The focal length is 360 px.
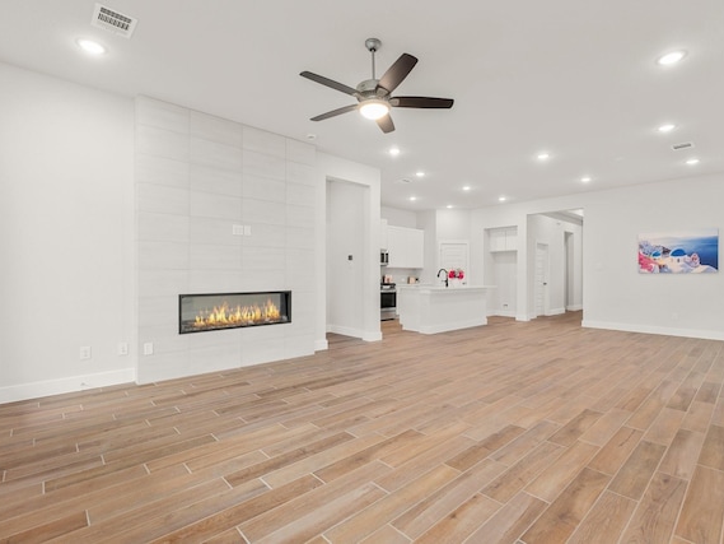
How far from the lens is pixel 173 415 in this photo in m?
3.02

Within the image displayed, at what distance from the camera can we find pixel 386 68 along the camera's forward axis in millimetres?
3295

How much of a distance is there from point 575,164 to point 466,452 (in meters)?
5.60

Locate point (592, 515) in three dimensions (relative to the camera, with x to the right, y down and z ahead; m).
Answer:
(1.12, 1.18, 1.71)

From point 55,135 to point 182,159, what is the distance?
109cm

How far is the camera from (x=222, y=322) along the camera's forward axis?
14.9 feet

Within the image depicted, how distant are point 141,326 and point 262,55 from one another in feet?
9.62

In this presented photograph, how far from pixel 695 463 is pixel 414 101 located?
3205 mm

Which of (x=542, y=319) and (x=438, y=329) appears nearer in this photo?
(x=438, y=329)

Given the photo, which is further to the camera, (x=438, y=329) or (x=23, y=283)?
(x=438, y=329)

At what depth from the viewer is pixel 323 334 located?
5.62m

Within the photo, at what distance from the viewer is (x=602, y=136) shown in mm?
4792

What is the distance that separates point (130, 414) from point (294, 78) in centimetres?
333

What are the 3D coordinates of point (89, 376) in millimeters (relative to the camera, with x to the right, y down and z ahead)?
(-2731, 1051, 3745)

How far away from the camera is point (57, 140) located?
363 centimetres

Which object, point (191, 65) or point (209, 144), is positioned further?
point (209, 144)

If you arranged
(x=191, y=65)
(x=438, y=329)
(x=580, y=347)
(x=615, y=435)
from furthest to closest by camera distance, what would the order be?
(x=438, y=329) > (x=580, y=347) > (x=191, y=65) > (x=615, y=435)

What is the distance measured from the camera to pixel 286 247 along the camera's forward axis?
502cm

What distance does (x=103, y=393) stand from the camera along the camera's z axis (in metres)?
3.61

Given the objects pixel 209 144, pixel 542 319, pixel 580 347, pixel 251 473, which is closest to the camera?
pixel 251 473

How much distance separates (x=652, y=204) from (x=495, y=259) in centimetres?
413

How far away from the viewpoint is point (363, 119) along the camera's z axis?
432cm

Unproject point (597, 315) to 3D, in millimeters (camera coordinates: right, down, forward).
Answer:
(5158, 948, 7712)
